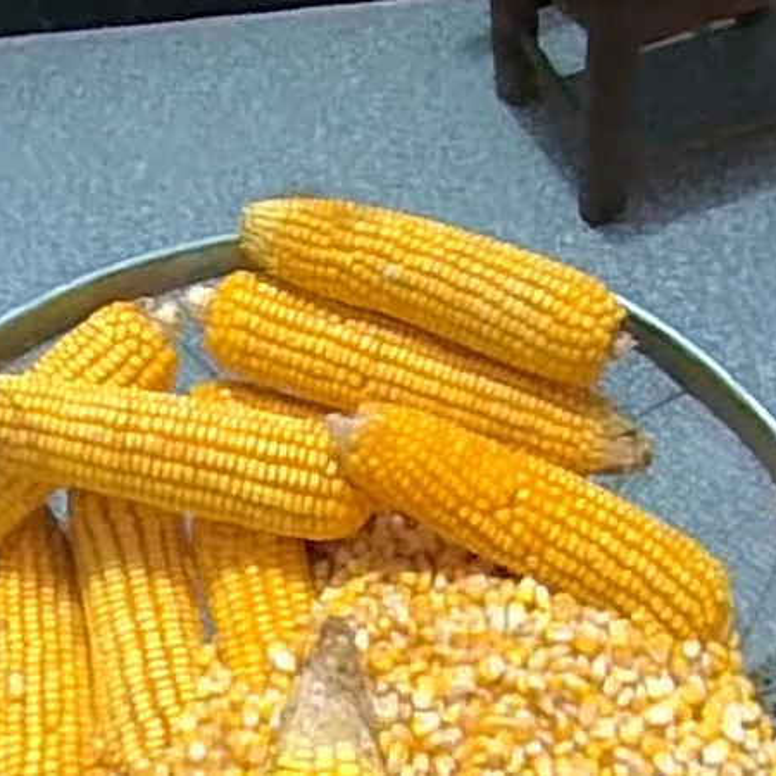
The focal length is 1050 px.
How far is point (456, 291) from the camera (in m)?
0.496
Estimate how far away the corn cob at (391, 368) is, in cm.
52.8
